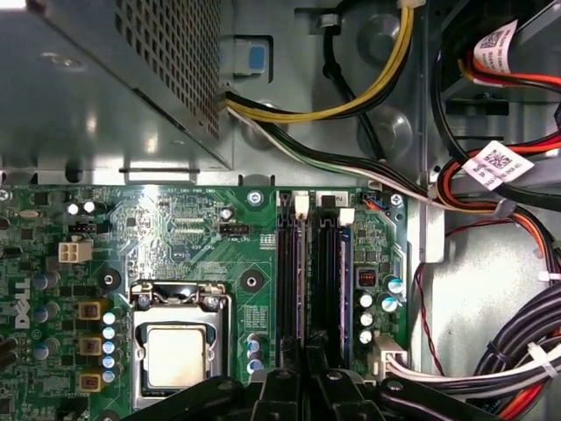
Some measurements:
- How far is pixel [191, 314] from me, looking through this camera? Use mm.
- Estimated at 176 mm.
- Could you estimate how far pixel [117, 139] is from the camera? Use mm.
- It's roughly 111 mm from the lens.
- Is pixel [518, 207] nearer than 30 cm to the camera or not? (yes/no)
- Yes.
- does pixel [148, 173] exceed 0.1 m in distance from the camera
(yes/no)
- Yes.
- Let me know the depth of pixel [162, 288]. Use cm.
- Around 17.9 cm.
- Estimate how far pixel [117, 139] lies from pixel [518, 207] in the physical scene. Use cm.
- About 16.4 cm, straight-line.
